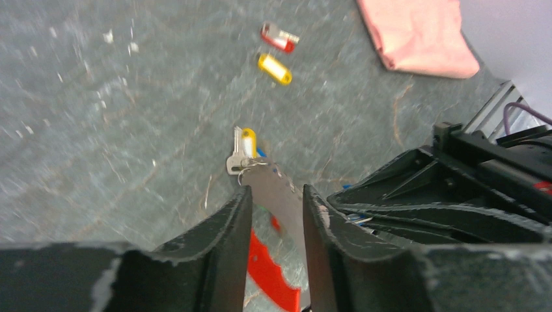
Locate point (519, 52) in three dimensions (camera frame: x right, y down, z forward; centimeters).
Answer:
(48.2, -21.2, 56.2)

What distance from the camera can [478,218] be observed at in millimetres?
152

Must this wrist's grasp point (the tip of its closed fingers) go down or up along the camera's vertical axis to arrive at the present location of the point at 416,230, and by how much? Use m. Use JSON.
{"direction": "down", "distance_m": 0.029}

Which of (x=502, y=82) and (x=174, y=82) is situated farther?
(x=502, y=82)

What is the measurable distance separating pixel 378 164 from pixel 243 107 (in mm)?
200

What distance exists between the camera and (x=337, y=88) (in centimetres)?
39.4

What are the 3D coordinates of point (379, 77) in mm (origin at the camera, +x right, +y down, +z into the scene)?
(154, -123, 435)

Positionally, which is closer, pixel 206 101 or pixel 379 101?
pixel 206 101

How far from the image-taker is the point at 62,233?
0.232 m

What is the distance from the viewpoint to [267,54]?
36.1 cm

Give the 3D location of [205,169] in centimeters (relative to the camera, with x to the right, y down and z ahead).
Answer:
(-7.8, 1.3, 29.2)

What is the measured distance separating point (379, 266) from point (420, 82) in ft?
1.659

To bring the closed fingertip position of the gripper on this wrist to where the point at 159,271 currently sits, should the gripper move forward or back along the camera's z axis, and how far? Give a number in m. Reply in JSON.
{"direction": "back", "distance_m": 0.111}

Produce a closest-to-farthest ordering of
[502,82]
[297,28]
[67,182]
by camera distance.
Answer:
[67,182] → [297,28] → [502,82]

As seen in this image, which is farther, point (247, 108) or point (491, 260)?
point (247, 108)

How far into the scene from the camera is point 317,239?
0.265 feet

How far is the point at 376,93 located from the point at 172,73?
0.944 ft

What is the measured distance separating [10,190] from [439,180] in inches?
13.01

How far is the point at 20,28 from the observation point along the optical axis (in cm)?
25.9

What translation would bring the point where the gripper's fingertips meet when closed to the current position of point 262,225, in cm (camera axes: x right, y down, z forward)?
(-1.7, 5.5, 15.2)

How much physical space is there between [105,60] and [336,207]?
0.267 m

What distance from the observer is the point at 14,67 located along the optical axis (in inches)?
9.80

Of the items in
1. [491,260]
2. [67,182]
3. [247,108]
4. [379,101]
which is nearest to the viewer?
[491,260]

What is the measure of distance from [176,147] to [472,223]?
10.03 inches

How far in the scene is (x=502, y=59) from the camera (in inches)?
23.09

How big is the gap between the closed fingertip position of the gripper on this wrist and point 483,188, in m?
0.121

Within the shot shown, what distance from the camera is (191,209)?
277 mm
